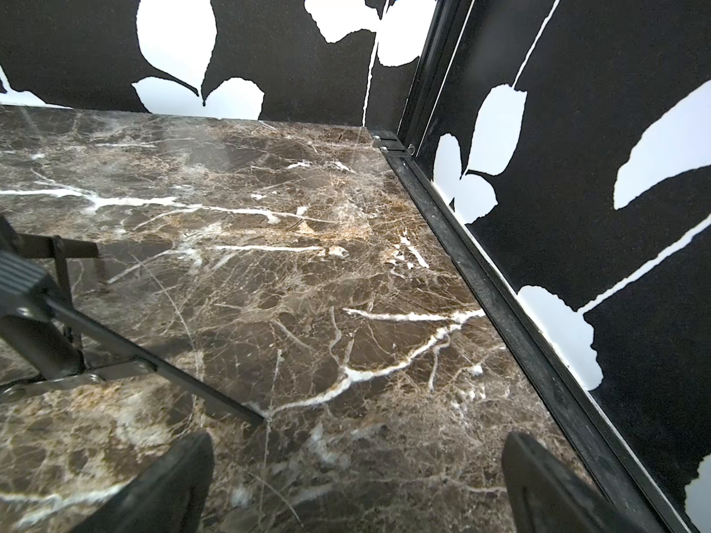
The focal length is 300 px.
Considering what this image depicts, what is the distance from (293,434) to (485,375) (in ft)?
0.438

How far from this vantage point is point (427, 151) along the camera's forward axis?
0.446m

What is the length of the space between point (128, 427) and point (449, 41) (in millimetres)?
468

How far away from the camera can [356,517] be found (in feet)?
0.461

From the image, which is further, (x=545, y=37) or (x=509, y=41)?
(x=509, y=41)

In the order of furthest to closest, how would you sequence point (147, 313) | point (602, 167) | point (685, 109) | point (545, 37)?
point (545, 37)
point (602, 167)
point (685, 109)
point (147, 313)

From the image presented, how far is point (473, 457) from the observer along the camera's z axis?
0.169 metres

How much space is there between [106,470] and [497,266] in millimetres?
371

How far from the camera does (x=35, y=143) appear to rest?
25.9cm

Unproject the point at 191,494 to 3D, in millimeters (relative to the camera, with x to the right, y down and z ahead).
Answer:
(-46, 60, 82)

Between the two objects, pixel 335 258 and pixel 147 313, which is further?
pixel 335 258

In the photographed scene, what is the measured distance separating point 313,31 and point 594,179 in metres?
0.322

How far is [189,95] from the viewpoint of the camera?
0.346 metres

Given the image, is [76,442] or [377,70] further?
[377,70]

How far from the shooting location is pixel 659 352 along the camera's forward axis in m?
0.229

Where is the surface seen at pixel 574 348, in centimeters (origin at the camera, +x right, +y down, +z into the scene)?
(20.8, 7.3, 28.2)

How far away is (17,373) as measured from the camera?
0.149 metres

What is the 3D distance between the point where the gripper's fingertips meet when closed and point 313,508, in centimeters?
7.4

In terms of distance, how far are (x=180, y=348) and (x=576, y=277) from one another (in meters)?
0.329

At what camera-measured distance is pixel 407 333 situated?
0.704ft

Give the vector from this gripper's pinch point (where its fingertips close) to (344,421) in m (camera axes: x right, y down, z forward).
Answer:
(-0.006, 0.029, 0.073)

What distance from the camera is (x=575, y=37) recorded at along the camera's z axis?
0.268m

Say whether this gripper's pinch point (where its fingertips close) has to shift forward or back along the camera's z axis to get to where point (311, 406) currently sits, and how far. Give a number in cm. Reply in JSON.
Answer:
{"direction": "forward", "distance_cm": 7.5}

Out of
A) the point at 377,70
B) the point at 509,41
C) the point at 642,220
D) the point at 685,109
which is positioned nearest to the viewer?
the point at 685,109

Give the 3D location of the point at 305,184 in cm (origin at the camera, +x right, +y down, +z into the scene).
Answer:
(-5.0, -7.7, 30.4)

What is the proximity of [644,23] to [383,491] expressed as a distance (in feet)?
1.133

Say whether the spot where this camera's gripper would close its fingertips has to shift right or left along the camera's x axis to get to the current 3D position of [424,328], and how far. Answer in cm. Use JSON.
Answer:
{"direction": "right", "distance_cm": 5.1}
